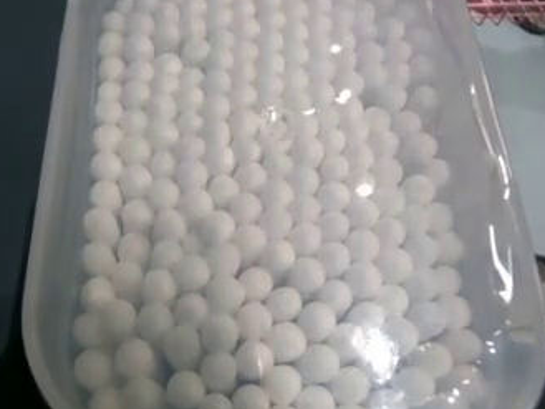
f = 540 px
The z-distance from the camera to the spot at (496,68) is 142 cm.
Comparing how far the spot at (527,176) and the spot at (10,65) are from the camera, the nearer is the spot at (10,65).
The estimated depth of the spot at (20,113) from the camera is 17 cm.
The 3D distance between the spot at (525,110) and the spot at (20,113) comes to 141 cm.
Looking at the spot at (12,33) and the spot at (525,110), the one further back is the spot at (525,110).
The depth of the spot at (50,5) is 19 cm.
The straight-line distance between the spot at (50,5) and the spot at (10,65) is 3 cm.
